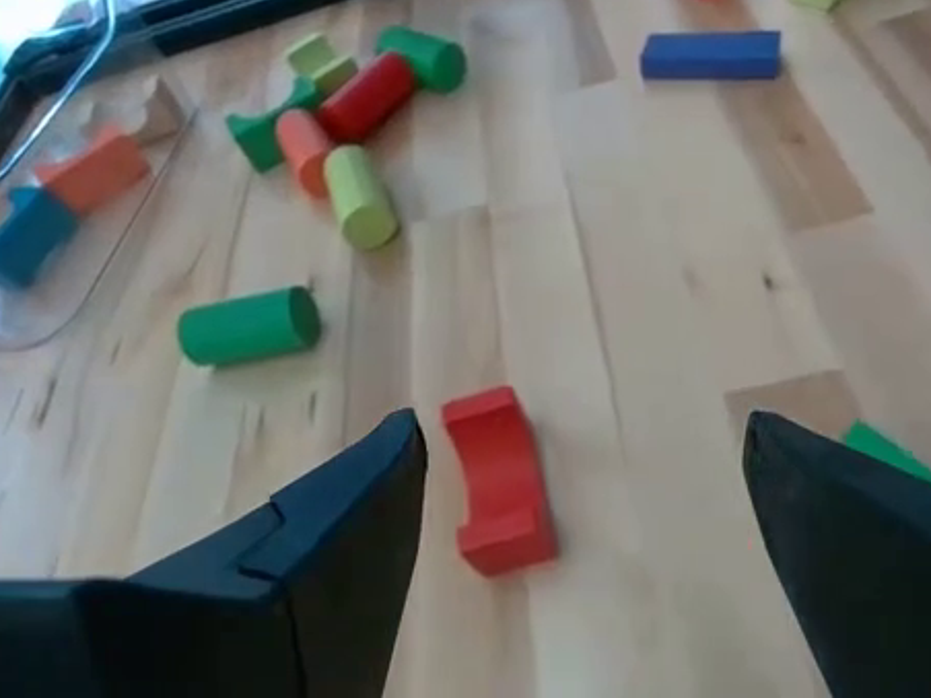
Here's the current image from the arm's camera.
When the green cylinder is moved to the red arch block at column 499, row 478, does it go right or left in the photo? Answer: Right.
As seen in the frame, should the red arch block at column 499, row 478 be carried up or down to reach the green cylinder? Answer: Up.
